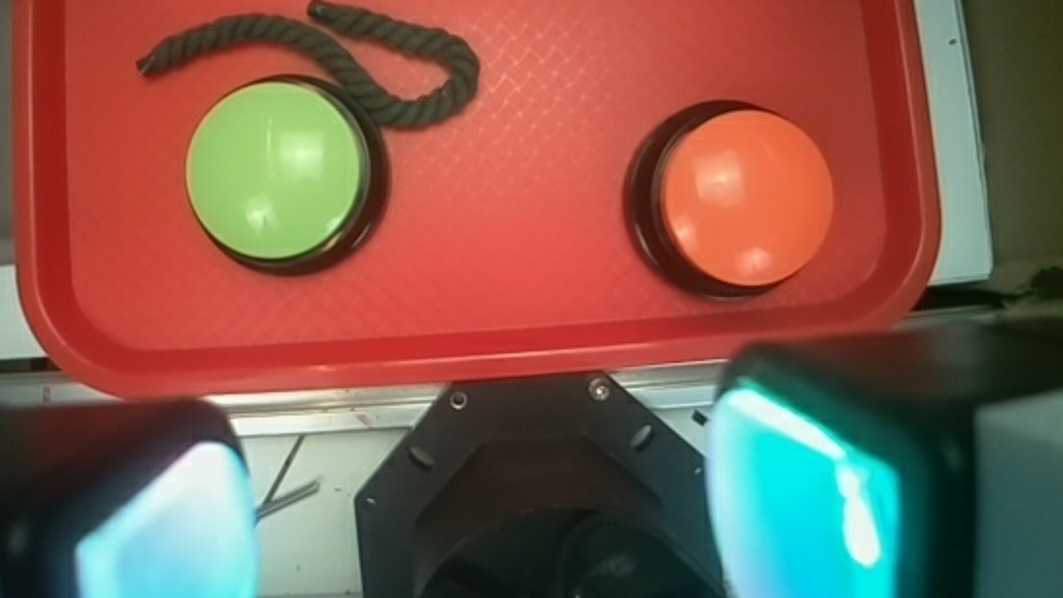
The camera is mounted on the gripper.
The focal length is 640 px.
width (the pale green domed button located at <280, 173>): 7 cm
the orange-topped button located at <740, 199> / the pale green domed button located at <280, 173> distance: 18 cm
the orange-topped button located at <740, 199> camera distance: 25 cm
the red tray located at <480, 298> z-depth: 28 cm
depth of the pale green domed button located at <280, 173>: 25 cm
